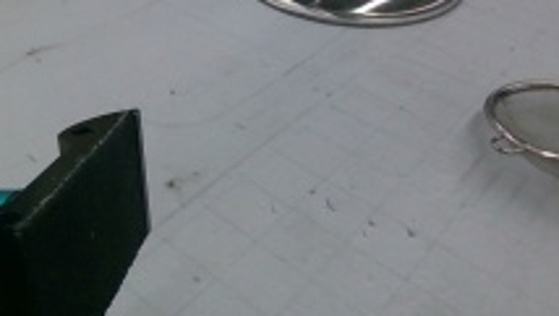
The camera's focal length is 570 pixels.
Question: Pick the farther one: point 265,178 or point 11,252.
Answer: point 265,178

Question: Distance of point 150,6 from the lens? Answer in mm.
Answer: 317 millimeters

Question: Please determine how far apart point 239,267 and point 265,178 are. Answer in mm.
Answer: 41 millimeters

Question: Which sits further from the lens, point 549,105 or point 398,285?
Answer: point 549,105

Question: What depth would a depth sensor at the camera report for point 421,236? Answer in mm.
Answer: 200 millimeters

